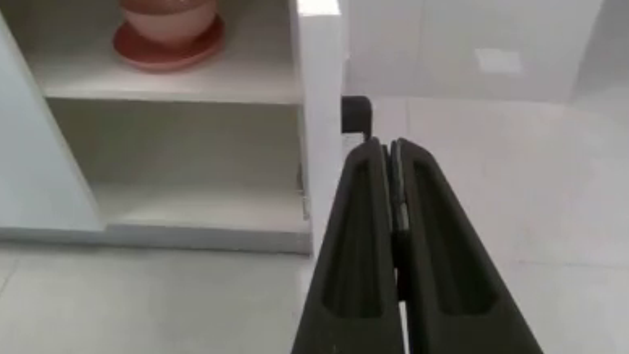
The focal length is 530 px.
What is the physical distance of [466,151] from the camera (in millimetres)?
1149

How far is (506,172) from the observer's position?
110.7 centimetres

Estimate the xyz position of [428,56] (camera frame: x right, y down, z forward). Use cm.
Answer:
(29.0, -29.9, 130.2)

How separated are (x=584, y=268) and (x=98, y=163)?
0.937 m

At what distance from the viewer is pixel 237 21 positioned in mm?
848

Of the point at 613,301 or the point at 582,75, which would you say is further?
the point at 582,75

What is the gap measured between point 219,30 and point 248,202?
0.998 ft

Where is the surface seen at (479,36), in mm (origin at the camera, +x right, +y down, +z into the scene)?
(401, -337, 1246)

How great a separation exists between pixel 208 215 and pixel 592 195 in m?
0.771

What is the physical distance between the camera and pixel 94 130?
1.082 meters

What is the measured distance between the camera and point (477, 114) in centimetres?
121.9

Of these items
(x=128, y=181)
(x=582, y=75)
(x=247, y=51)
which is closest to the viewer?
(x=247, y=51)

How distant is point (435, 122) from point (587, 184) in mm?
355

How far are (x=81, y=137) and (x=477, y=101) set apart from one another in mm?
886

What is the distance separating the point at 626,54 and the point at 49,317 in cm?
145.5

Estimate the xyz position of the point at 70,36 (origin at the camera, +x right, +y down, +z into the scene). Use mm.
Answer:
(-372, -215, 840)

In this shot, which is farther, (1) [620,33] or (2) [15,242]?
(1) [620,33]

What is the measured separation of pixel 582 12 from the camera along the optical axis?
116.5 cm

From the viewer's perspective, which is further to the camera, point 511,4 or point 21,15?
point 511,4

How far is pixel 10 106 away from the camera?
29.76 inches

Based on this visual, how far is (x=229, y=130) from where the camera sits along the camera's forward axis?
1.046 metres

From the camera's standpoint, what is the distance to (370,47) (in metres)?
1.305

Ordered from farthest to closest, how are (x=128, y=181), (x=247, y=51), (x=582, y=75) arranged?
(x=582, y=75), (x=128, y=181), (x=247, y=51)
